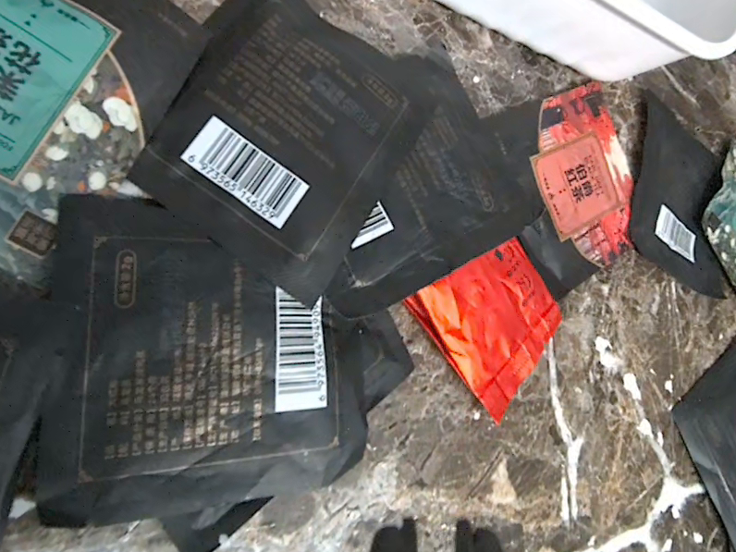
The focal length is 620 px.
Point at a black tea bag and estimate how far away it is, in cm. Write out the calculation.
Pixel: (281, 141)
Opposite edges: (211, 238), (347, 33)
Apparent span = √((347 - 211)² + (238 - 33)²) = 246 px
True span ≈ 8.3 cm
Depth = focal length × true span / apparent span = 620 × 8.3 / 246 = 20.9 cm
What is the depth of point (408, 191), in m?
0.216
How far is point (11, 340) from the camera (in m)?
0.152
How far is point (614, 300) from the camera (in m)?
0.294
